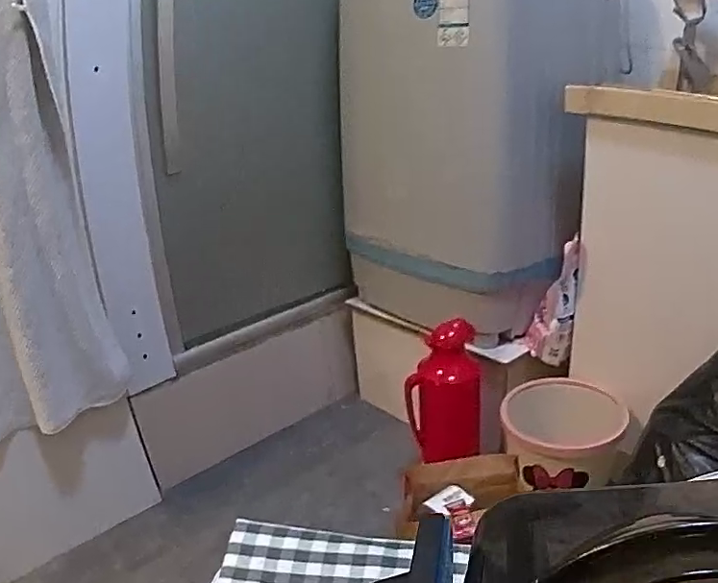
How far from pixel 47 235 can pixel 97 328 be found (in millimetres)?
207

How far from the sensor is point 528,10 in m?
0.922

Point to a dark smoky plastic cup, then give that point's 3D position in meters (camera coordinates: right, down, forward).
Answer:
[650,570], at (0.040, 0.038, 0.068)

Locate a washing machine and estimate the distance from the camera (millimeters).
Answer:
(479,107), 974 millimeters

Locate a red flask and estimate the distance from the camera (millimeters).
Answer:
[444,390], 1042 millimeters

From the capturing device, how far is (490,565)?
8.8 centimetres

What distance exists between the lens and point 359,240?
4.381 feet

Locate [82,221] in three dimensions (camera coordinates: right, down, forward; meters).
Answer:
(-0.513, -0.142, 1.007)

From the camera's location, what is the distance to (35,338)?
920mm

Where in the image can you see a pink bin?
[564, 434]

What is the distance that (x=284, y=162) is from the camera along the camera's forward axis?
127.4 cm

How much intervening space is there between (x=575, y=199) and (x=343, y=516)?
0.781 metres

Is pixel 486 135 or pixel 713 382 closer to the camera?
pixel 713 382

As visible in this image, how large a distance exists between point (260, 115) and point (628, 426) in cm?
94.9

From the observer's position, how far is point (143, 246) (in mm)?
1113

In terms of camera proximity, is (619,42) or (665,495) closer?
(665,495)

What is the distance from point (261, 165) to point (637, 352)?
2.768 ft

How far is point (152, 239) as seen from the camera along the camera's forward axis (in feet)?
3.713

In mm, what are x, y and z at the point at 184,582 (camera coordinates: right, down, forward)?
(-353, 527, 993)

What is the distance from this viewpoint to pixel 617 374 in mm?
1017

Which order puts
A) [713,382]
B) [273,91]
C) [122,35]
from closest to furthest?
[713,382], [122,35], [273,91]
